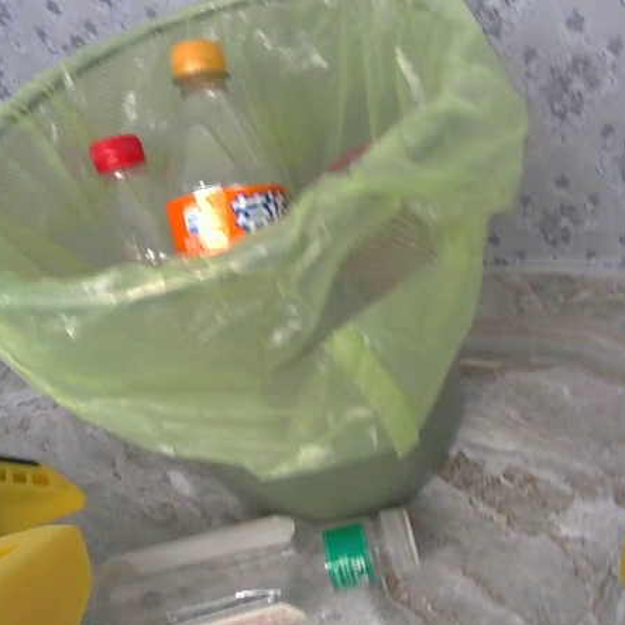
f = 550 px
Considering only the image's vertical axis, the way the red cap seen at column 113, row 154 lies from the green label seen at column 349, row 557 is up.
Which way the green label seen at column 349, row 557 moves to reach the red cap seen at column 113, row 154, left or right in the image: left.
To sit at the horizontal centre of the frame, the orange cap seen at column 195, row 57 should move right.
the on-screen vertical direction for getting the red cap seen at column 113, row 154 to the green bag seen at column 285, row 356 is down
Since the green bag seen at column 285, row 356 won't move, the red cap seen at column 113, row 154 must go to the right in the image to meet it.
